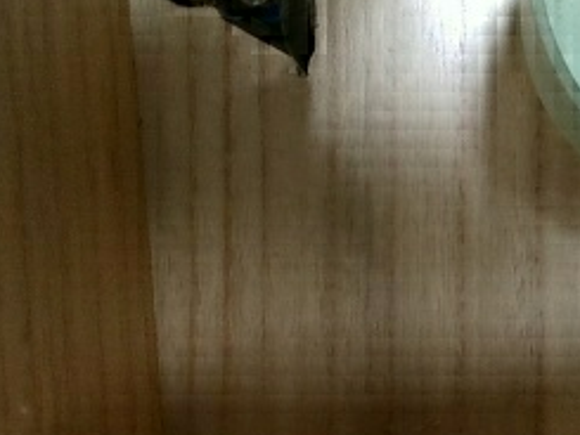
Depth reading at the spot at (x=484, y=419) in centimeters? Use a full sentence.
Seen from the camera, the spot at (x=484, y=419) lies at a depth of 19.4 centimetres.

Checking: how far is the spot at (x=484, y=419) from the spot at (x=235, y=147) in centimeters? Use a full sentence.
Going straight from the spot at (x=484, y=419) to the spot at (x=235, y=147) covers 10.2 centimetres.

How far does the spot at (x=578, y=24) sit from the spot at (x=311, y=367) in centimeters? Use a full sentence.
Taking depth into account, the spot at (x=311, y=367) and the spot at (x=578, y=24) are 11.7 centimetres apart.

